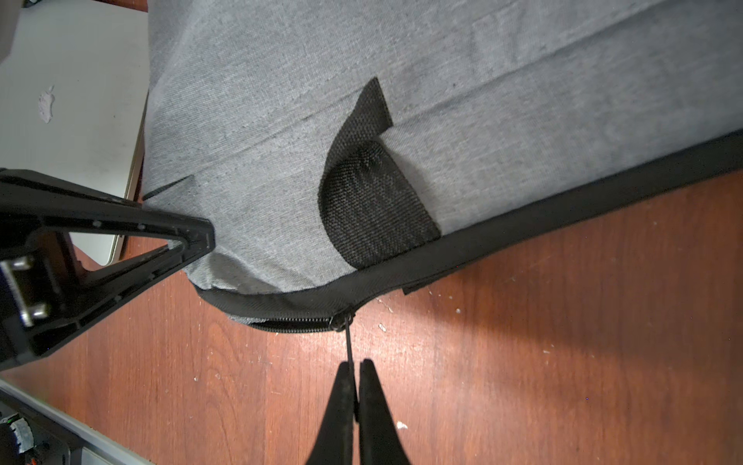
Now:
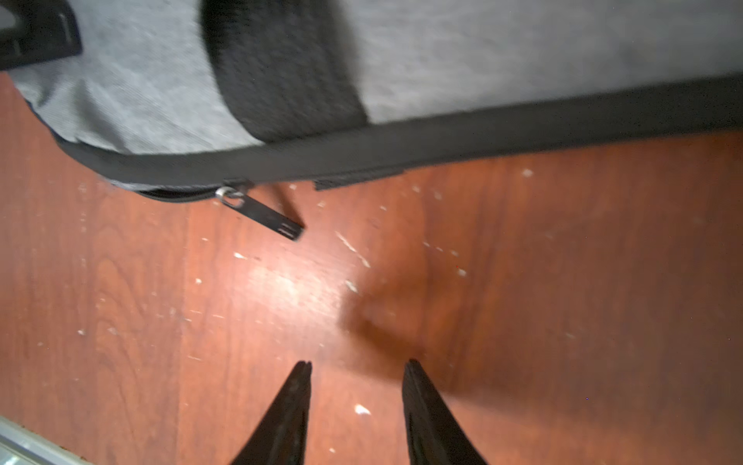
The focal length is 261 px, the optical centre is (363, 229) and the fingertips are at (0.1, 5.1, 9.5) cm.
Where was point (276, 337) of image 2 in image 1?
[333, 370]
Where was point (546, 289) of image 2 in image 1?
[519, 317]
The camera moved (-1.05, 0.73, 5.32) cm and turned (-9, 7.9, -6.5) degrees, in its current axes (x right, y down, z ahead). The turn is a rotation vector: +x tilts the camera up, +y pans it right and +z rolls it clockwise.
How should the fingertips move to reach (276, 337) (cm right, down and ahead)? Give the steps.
Match in image 1: (333, 370)
Lens distortion: small, but non-square pixels can throw off triangulation
Estimated depth: about 12.4 cm
Right of the camera: about -4.1 cm
Down from the camera: about 4.8 cm
Offset = (right, down, depth) - fingertips = (-4.1, 4.8, 12.4) - (0.1, 5.1, 9.5) = (-4.2, -0.3, 2.9) cm
Would closing now pinch that exact spot? no
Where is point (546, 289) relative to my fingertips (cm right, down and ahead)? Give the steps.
Match in image 1: (519, 317)
Lens distortion: small
Corrected for the turn = (519, 317) rotated by (9, -7.9, 6.5) degrees = (461, 282)
Parallax in x = 461 - 546 = -85 px
Pixels from centre = 461 - 363 = 98 px
Depth = (focal length * move right - pixels from centre * move ahead) / parallax = (261 * (-1.05) - 98 * 5.32) / (-85) = (-274.05 - 521.36) / (-85) = -795.41 / (-85) = 9.4 cm
Right of the camera: about 6.6 cm
Down from the camera: about 2.0 cm
Offset = (right, down, depth) - fingertips = (6.6, 2.0, 9.4) - (0.1, 5.1, 9.5) = (6.5, -3.1, -0.1) cm
Would closing now pinch that exact spot? no
